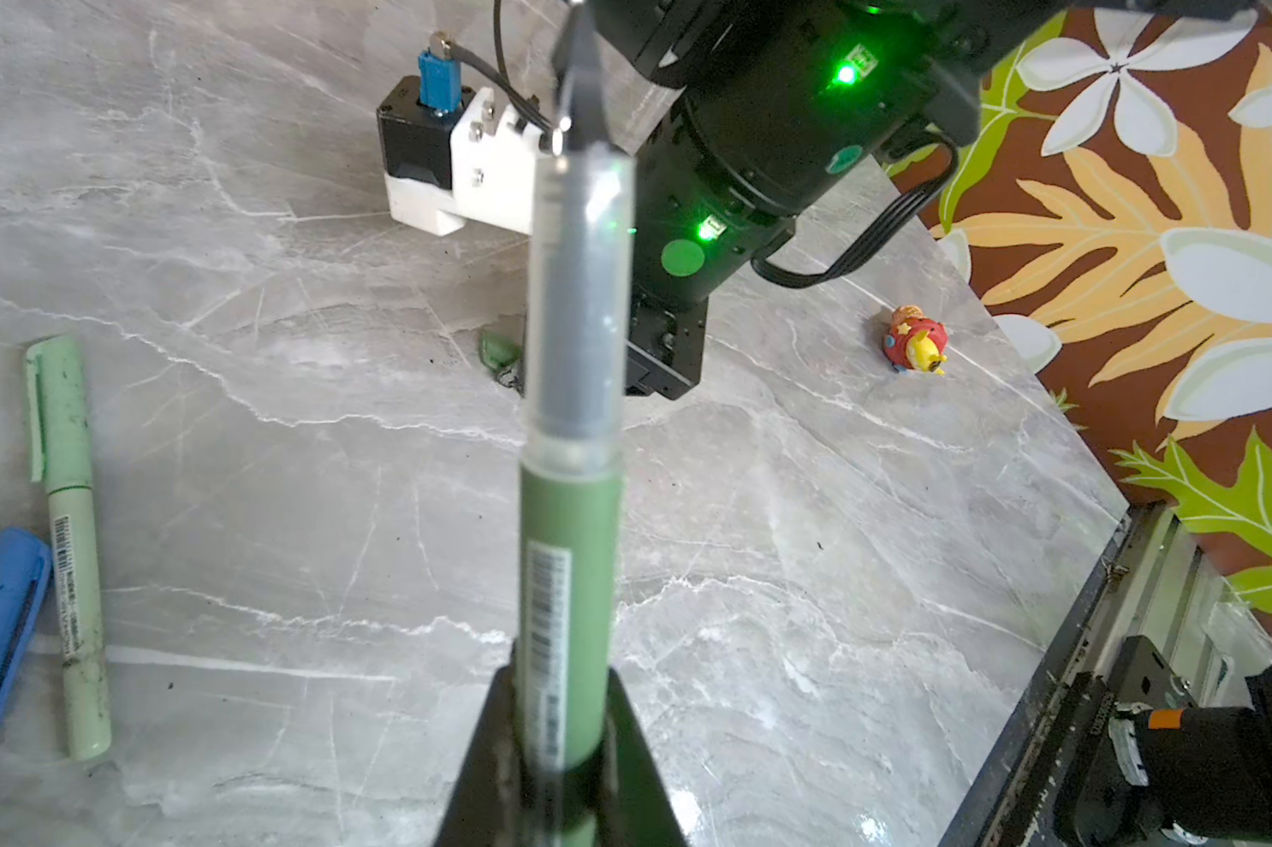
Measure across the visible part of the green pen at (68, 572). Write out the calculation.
Physical span ≈ 13.5 cm
Edge pixels: (51, 338), (82, 759)
Span in the image = √((82 − 51)² + (759 − 338)²) = 422 px
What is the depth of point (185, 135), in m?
0.289
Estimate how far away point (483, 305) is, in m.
0.321
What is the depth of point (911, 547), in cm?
38.1
